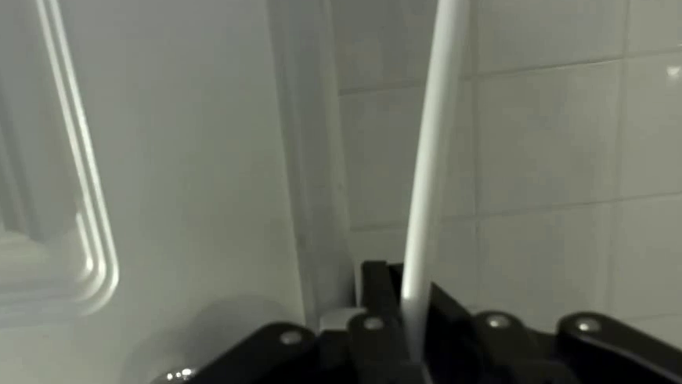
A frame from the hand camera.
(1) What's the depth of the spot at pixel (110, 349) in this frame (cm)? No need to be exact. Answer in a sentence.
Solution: From the lens, the spot at pixel (110, 349) is about 15 cm away.
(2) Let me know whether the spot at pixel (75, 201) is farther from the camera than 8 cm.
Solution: yes
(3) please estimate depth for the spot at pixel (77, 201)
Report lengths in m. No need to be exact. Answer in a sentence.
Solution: The distance from the camera to the spot at pixel (77, 201) is 0.14 m.
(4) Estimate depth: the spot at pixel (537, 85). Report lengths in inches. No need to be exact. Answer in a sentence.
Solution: The spot at pixel (537, 85) lies at roughly 17 in from the camera.
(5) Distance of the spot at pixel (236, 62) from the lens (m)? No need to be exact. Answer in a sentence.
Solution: The range from the camera to the spot at pixel (236, 62) is 0.13 m.
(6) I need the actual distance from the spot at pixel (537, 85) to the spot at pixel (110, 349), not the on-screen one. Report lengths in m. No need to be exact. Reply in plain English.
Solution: Straight-line distance, the spot at pixel (537, 85) to the spot at pixel (110, 349): 0.38 m.
